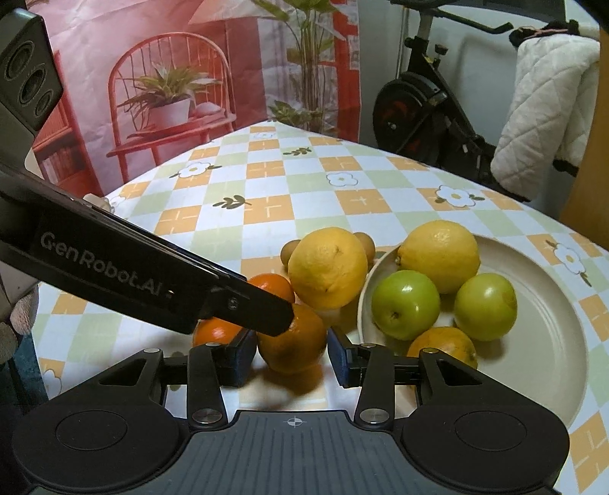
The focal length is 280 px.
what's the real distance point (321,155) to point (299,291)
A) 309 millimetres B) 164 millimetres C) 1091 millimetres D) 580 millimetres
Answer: A
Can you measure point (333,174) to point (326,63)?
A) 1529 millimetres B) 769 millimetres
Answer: B
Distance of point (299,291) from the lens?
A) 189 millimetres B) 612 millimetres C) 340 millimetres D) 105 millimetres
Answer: A
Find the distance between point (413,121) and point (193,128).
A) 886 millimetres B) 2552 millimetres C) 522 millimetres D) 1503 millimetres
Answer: A
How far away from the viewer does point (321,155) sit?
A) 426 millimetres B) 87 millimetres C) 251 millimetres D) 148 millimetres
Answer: A
